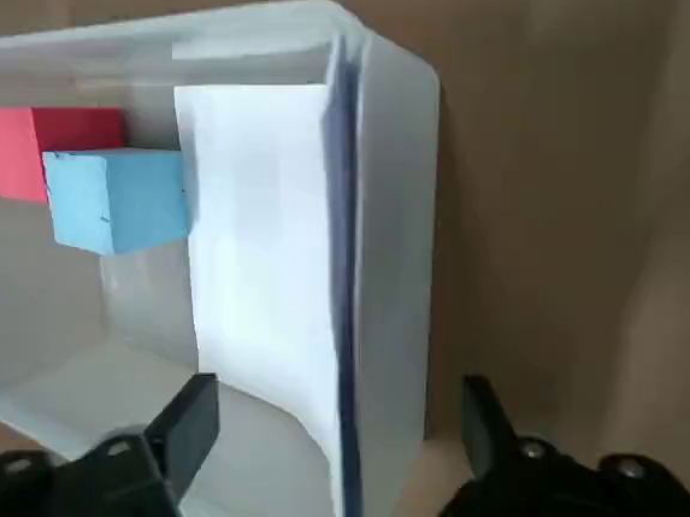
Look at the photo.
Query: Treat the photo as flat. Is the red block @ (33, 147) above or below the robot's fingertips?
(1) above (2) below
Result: 1
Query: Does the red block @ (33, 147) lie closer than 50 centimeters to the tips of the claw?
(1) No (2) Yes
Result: 2
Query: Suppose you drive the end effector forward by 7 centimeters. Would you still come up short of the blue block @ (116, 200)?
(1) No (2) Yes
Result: 2
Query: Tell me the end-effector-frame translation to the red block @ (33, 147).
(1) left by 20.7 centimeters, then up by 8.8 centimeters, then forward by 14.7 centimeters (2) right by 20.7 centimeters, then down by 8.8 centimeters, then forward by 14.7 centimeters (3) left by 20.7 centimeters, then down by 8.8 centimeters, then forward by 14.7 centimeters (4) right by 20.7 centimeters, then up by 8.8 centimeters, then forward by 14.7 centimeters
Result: 1
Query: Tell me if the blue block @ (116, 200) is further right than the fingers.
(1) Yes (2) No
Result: 2
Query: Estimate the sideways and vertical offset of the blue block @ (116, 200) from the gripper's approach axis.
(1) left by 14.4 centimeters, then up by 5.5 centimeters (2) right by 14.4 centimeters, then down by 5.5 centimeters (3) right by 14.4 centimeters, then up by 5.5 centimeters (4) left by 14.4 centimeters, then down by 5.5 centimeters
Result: 1
